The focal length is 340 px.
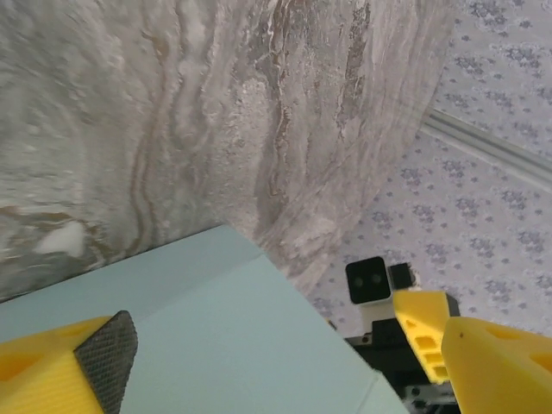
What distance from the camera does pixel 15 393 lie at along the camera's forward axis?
56mm

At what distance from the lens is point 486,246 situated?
26.25 inches

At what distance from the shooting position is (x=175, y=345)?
0.489 feet

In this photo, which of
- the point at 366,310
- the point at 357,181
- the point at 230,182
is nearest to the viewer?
the point at 230,182

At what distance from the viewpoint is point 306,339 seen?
18.7 centimetres

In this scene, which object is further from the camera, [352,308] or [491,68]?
[352,308]

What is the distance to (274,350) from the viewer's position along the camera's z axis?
0.562 ft

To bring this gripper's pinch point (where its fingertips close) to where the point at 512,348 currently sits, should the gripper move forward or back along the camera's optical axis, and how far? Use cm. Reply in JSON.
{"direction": "back", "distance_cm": 2.4}

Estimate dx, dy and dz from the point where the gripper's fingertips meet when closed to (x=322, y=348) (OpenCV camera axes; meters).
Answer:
(0.022, 0.043, 0.094)

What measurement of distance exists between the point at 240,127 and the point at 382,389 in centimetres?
17.0

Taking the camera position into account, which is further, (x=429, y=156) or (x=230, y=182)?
(x=429, y=156)

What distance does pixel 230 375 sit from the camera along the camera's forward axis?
150 millimetres

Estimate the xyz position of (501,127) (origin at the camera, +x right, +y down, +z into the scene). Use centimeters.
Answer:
(42.0, -15.2, 63.5)

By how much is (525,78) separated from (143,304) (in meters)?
0.594

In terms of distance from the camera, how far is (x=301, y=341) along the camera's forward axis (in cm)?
18.4

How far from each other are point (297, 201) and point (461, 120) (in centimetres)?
53.2

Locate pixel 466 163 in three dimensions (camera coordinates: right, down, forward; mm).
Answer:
(397, -94, 717)

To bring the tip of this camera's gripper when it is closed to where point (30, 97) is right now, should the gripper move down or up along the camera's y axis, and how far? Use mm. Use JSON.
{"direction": "up", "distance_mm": 70}

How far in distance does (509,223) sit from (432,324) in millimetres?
588

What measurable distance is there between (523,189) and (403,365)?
590 millimetres

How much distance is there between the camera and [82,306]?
0.150m

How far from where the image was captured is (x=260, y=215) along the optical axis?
0.964 ft

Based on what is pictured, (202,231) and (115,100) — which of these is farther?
(202,231)

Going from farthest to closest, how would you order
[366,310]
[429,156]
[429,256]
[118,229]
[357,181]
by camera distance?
1. [429,156]
2. [429,256]
3. [357,181]
4. [366,310]
5. [118,229]

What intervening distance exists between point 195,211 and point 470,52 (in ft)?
1.695

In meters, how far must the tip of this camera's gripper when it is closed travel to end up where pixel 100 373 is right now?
0.046

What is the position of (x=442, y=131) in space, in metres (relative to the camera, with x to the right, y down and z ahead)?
(0.354, -0.166, 0.733)
